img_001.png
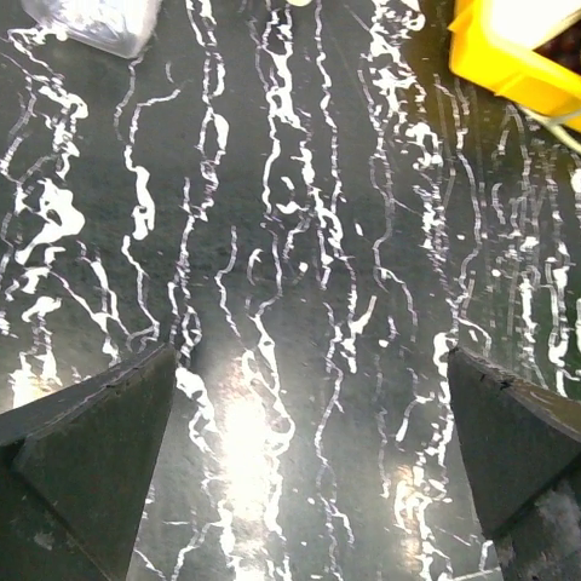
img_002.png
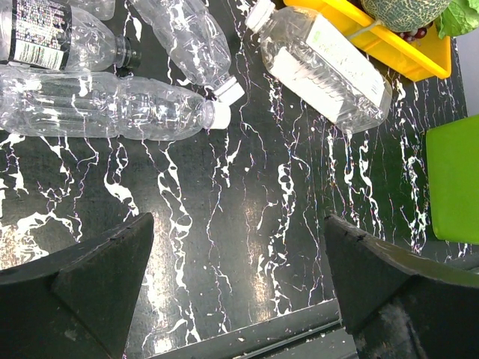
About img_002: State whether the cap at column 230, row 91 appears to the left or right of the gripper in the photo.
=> left
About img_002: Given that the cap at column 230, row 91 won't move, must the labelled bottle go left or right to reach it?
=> left
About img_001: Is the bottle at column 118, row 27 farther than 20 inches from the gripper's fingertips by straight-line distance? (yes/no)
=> no
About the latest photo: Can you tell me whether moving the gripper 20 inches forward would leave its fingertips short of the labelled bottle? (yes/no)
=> no
